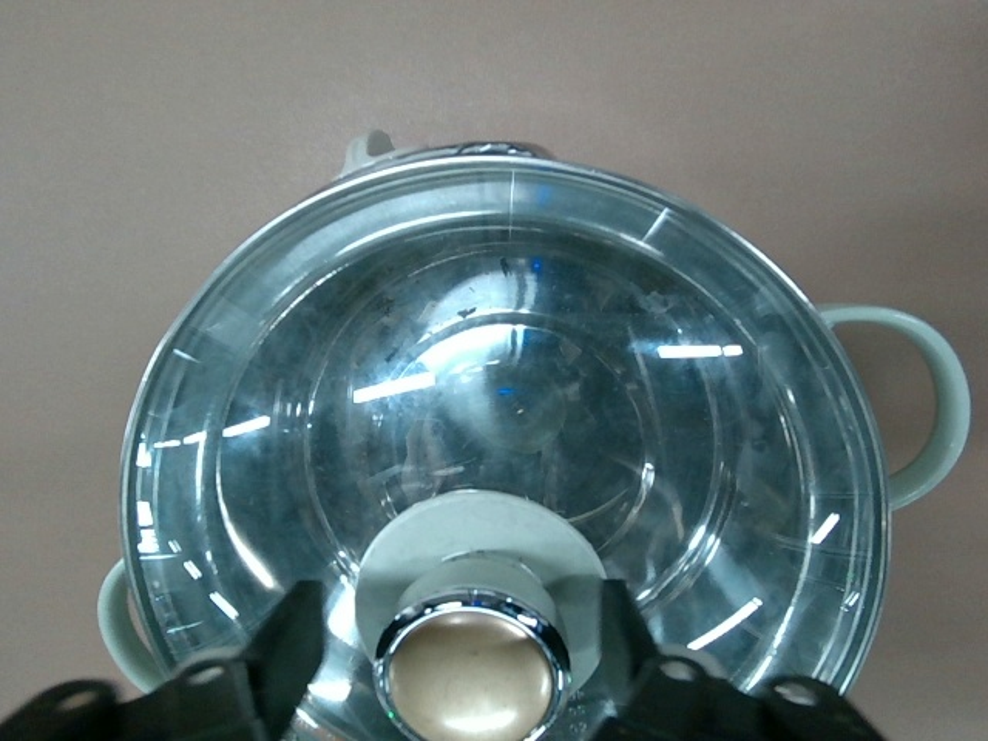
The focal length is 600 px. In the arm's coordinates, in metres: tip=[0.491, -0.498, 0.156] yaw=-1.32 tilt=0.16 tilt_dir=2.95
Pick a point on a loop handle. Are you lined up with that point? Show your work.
Loop handle: at (951, 405)
Going straight down, the gripper lands at: (461, 603)
Offset right in the image ≈ 0.174 m
Offset up in the image ≈ 0.033 m
Image right, in the arm's axes = (cos(yaw), sin(yaw)) = (cos(-1.32), sin(-1.32)) = (0.248, -0.969)
Image up, in the arm's axes = (-sin(yaw), cos(yaw)) = (0.969, 0.248)
Move = offset right × image right + offset up × image up = 0.174 × (0.248, -0.969) + 0.033 × (0.969, 0.248) = (0.075, -0.160) m
Goal = tip + move = (0.491, -0.498) + (0.075, -0.160) = (0.566, -0.658) m
Length of the move = √(0.075² + (-0.160)²) = 0.177 m
Lined up (within 0.02 m)? 0.177 ≥ 0.02, so no
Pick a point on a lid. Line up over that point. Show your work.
Lid: at (510, 355)
Going straight down, the gripper lands at: (461, 603)
Offset right in the image ≈ 0.012 m
Offset up in the image ≈ 0.058 m
Image right, in the arm's axes = (cos(yaw), sin(yaw)) = (cos(-1.32), sin(-1.32)) = (0.248, -0.969)
Image up, in the arm's axes = (-sin(yaw), cos(yaw)) = (0.969, 0.248)
Move = offset right × image right + offset up × image up = 0.012 × (0.248, -0.969) + 0.058 × (0.969, 0.248) = (0.059, 0.003) m
Goal = tip + move = (0.491, -0.498) + (0.059, 0.003) = (0.550, -0.495) m
Length of the move = √(0.059² + 0.003²) = 0.059 m
Lined up before moving (within 0.02 m)? 0.059 ≥ 0.02, so no
